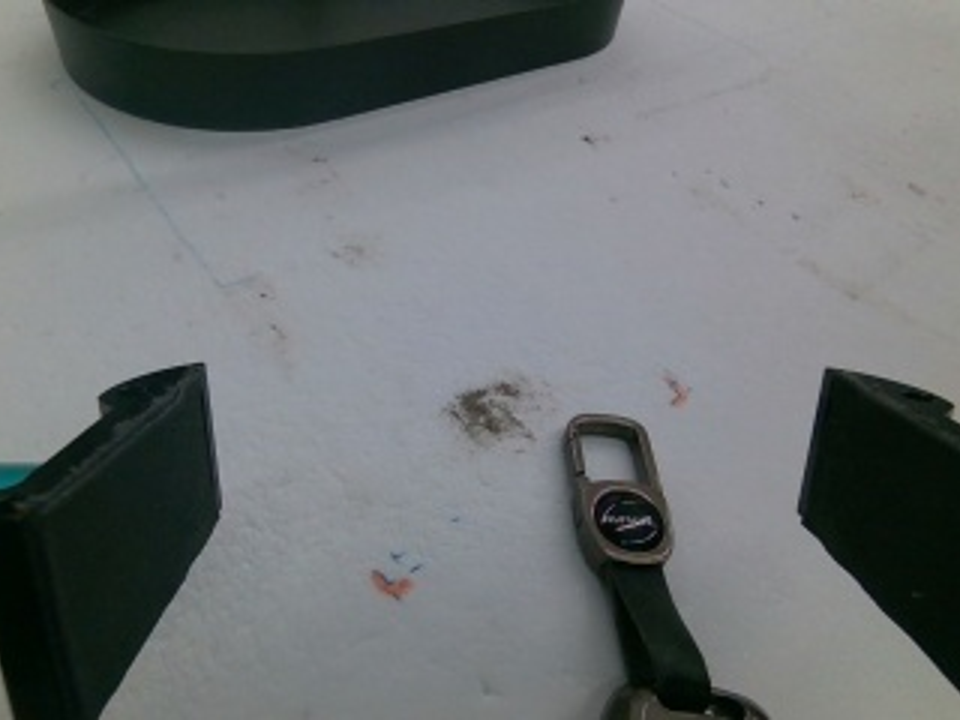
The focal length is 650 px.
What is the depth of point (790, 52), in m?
0.374
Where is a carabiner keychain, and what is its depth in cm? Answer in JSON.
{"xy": [667, 691], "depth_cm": 12.0}
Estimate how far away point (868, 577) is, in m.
0.084
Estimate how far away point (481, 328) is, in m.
0.195
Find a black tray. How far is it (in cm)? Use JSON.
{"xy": [199, 64], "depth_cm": 23.1}
